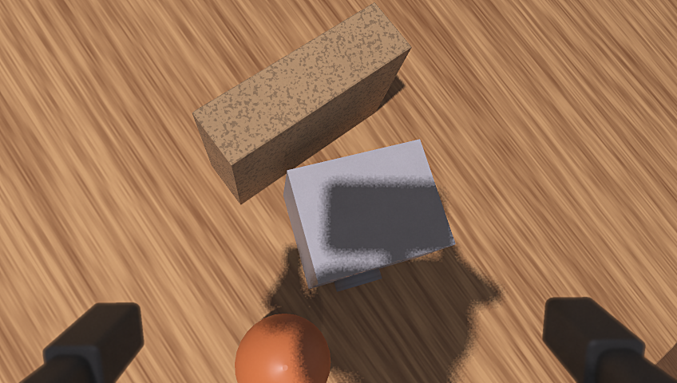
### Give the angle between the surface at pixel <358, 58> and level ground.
0 deg

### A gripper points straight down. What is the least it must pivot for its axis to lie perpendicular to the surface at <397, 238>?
0 deg

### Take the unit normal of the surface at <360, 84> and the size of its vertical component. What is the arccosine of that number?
89 deg

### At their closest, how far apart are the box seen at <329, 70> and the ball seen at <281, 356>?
78 millimetres

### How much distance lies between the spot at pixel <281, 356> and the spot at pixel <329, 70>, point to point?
159 millimetres

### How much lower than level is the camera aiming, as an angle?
73 deg

